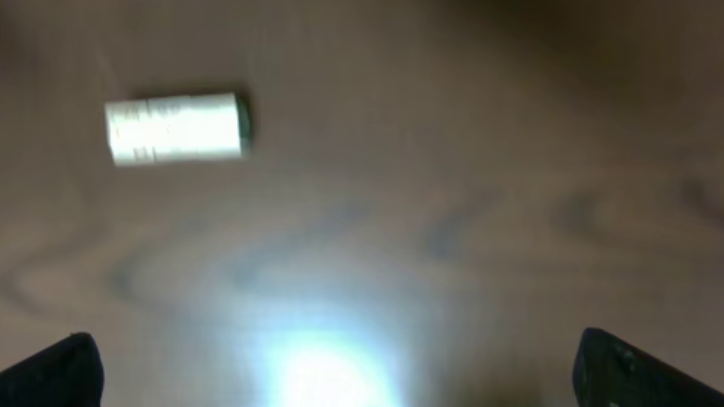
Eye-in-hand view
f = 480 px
**Camera distance of the spot at pixel column 115, row 168, in millimetres? Leave out the unit.**
343

**Report the depth value at the spot at pixel column 592, row 354. Answer in millimetres. Leave out the unit.**
94

**Say how far the spot at pixel column 640, row 159 is from the spot at pixel column 313, row 226. Answer in millimetres. Leave out the unit.**
225

**What depth would a depth sensor at the camera report for the spot at pixel column 640, row 159, in millimetres? Leave out the unit.**
331

